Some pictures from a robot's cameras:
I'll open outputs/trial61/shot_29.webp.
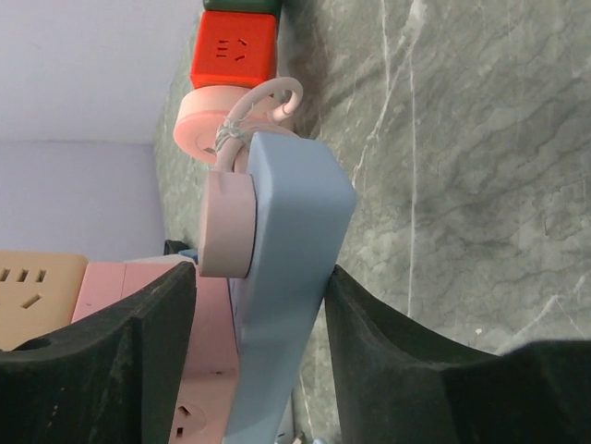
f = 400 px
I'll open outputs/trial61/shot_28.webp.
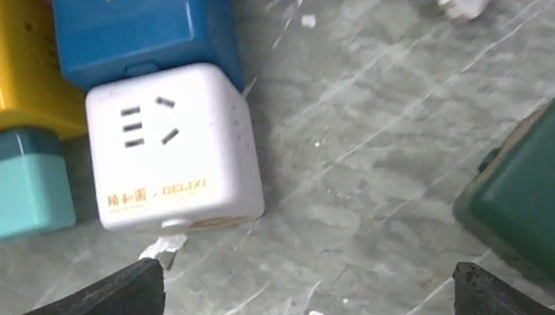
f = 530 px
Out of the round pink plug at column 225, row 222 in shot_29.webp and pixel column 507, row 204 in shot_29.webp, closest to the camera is the round pink plug at column 225, row 222 in shot_29.webp.
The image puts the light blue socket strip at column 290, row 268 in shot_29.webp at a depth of 13 centimetres.
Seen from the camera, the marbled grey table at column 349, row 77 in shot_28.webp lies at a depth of 26 centimetres.
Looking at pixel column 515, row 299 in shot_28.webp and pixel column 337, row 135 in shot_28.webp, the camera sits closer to pixel column 515, row 299 in shot_28.webp.
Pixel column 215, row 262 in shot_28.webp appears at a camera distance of 26 centimetres.
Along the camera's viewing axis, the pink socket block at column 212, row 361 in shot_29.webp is 14 centimetres out.
